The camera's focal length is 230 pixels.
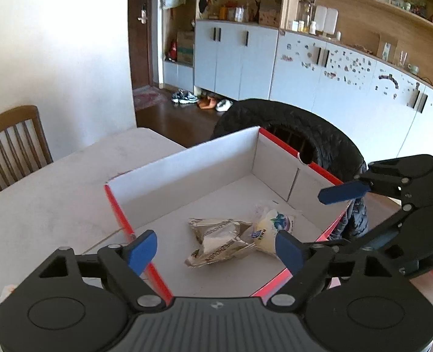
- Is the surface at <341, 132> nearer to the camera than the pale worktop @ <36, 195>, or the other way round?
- The pale worktop @ <36, 195>
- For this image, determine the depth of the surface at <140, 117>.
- Approx. 89.0 in
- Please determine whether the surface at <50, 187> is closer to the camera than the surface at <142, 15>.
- Yes
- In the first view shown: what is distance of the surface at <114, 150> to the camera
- Approx. 19.8 in
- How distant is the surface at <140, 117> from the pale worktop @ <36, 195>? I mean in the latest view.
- Approx. 80.6 in
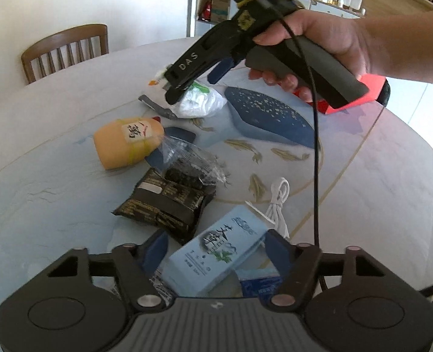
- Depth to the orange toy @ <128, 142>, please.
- Approx. 7.8 in
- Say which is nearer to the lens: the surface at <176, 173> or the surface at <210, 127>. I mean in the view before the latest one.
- The surface at <176, 173>
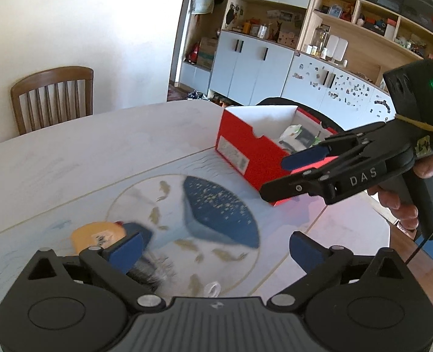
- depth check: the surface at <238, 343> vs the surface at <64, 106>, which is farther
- The surface at <64, 106>
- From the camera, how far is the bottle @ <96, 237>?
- Approx. 9.5 in
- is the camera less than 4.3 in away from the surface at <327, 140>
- No
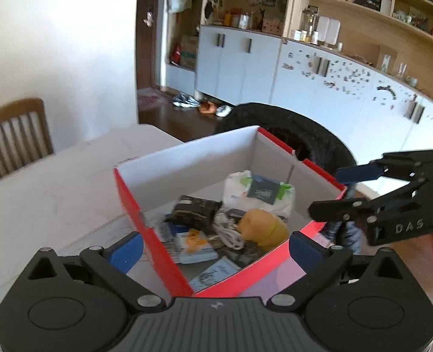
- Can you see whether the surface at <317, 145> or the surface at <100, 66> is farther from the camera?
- The surface at <100, 66>
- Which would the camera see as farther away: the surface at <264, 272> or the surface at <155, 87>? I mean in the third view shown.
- The surface at <155, 87>
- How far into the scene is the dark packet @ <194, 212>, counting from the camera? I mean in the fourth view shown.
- Approx. 11.5 in
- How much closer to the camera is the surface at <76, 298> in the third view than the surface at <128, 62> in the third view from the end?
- 15.2 in
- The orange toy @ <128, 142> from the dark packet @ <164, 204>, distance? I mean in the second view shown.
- Approx. 2.9 in
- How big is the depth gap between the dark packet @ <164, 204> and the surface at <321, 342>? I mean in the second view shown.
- Approx. 5.1 in
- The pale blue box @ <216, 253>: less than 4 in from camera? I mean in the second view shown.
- No
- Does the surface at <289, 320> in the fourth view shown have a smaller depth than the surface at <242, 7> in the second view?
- Yes
